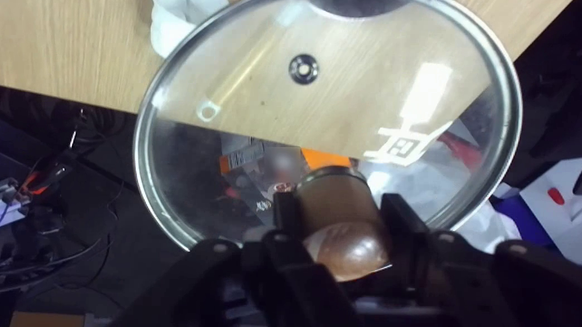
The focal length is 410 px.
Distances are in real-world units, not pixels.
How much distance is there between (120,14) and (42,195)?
34.0cm

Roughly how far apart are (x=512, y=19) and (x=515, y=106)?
37.9 cm

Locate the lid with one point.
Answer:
(357, 96)

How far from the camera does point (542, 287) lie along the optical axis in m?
0.11

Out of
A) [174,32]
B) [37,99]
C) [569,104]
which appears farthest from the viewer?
[569,104]

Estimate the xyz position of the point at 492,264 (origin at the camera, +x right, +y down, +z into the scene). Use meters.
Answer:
(0.059, 0.030, 0.123)

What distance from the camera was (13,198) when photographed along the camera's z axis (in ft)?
1.85

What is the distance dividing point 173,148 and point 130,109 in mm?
344

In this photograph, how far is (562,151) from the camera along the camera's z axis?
123.6 cm

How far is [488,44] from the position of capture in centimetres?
18.3

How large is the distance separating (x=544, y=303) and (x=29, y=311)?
270.4 cm

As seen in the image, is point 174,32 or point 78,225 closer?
point 174,32

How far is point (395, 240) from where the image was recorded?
151mm

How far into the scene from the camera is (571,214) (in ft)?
6.29

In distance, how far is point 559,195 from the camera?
1.96 metres

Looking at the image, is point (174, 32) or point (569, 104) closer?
point (174, 32)

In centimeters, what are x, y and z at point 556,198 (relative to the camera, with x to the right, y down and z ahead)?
(123.1, 16.5, 197.9)

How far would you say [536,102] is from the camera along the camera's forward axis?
1351 millimetres
